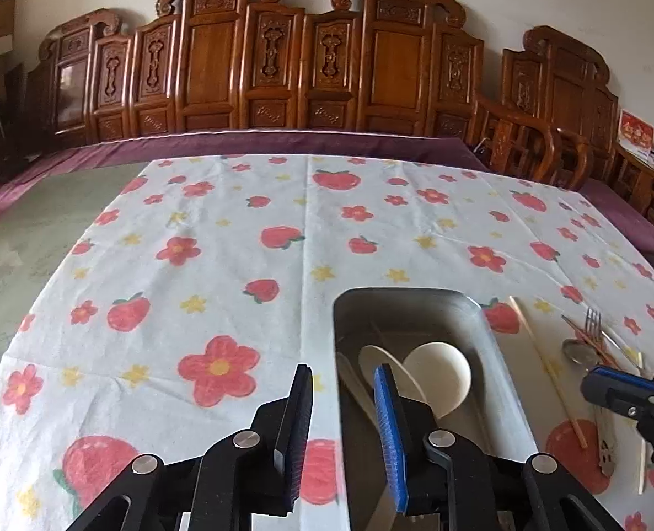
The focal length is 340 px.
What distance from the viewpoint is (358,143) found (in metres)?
1.057

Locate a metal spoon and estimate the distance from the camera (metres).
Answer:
[579,350], 0.278 metres

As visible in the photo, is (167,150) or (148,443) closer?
(148,443)

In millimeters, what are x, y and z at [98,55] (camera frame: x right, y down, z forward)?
(-994, -926, 1008)

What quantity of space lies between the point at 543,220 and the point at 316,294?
1.479ft

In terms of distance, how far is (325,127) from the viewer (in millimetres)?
1206

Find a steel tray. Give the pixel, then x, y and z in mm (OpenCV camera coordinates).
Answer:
(406,294), at (64, 23, 267)

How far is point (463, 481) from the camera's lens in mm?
59

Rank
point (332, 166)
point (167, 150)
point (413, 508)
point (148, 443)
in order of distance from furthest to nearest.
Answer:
1. point (167, 150)
2. point (332, 166)
3. point (148, 443)
4. point (413, 508)

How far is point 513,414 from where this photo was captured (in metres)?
0.186

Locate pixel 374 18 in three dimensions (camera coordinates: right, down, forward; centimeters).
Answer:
(16.2, -93.3, 101.7)

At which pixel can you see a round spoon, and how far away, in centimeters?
(442, 373), 23.7 centimeters

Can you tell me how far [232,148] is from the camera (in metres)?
0.980

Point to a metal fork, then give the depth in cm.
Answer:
(591,321), 31.8 cm

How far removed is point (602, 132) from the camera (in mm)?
1132

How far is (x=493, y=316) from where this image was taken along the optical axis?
0.321 metres

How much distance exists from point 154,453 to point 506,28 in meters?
1.652

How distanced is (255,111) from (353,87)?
374 mm

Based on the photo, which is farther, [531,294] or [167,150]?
[167,150]

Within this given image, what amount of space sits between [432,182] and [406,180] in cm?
4.8

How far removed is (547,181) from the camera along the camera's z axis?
0.748m
